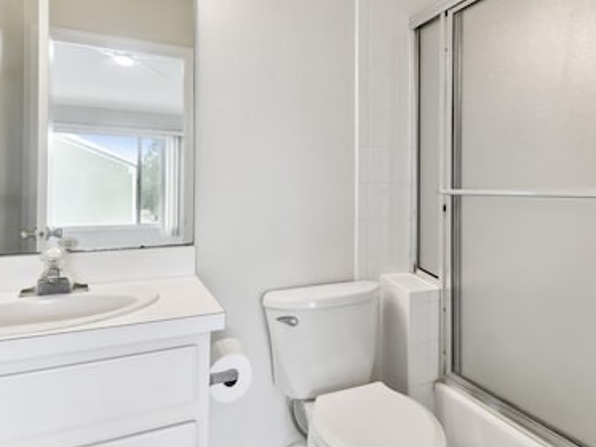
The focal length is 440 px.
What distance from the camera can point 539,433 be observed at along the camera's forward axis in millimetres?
1232

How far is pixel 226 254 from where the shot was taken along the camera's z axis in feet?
5.25

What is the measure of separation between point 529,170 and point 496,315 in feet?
1.69

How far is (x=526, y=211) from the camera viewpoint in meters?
1.27

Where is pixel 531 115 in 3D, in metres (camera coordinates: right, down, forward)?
(0.70, -0.32, 1.22)

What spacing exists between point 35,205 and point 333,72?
104 centimetres

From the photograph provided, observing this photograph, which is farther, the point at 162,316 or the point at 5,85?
the point at 5,85

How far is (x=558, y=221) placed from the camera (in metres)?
1.16

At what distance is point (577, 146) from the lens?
3.51ft

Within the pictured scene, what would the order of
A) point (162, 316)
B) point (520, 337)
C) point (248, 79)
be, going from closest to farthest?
point (162, 316) → point (520, 337) → point (248, 79)

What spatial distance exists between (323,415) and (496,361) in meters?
0.60

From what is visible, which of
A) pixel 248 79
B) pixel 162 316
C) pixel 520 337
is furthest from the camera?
pixel 248 79

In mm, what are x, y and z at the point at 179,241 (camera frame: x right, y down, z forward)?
(-363, 53, 1535)

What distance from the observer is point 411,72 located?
1.77 m

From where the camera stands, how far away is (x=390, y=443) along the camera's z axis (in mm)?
1222

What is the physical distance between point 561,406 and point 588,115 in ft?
2.69

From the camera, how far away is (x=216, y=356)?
4.80ft

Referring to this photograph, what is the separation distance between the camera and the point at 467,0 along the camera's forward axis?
4.74 feet

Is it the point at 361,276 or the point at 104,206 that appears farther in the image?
the point at 361,276

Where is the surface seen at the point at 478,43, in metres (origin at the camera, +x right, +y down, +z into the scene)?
(0.63, -0.63, 1.44)

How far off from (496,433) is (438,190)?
846 millimetres

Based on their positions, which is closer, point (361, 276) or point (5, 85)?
point (5, 85)

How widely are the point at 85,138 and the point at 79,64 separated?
221mm
